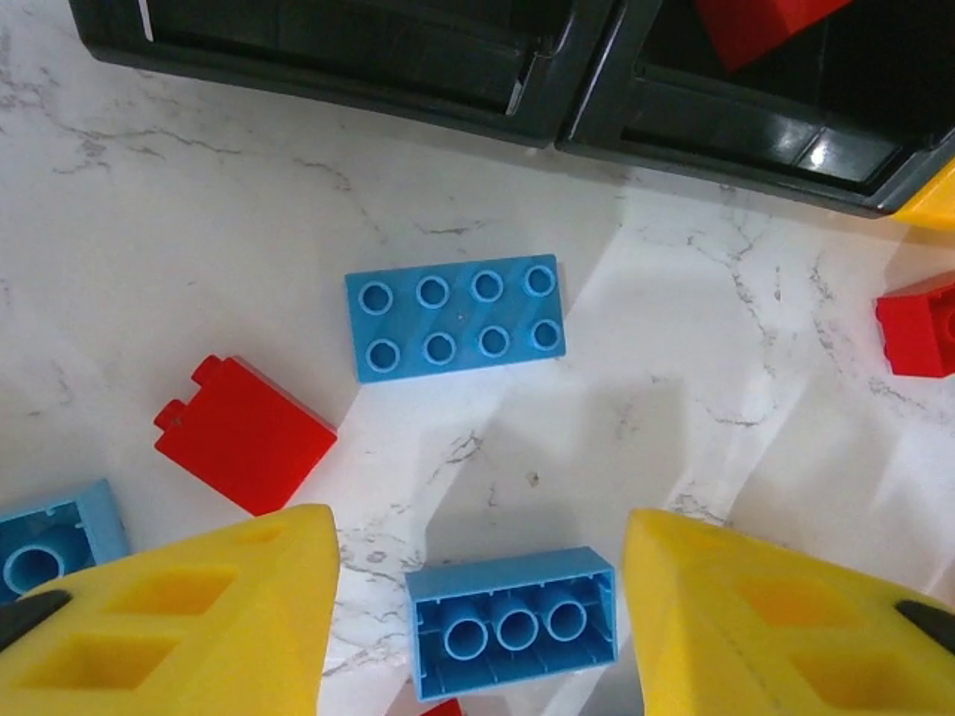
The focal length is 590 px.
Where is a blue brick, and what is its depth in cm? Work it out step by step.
Pixel: (475, 313)
Edges: (352, 329), (560, 304)
Size in pixels = sqrt((560 - 352)^2 + (329 - 304)^2) = 209 px
Physical size: about 6.2 cm
Distance from the camera = focal length * physical size / size in pixels = 590 * 6.2 / 209 = 17.5 cm
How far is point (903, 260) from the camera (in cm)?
23.3
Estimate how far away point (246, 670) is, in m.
0.062
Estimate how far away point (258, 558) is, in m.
0.073
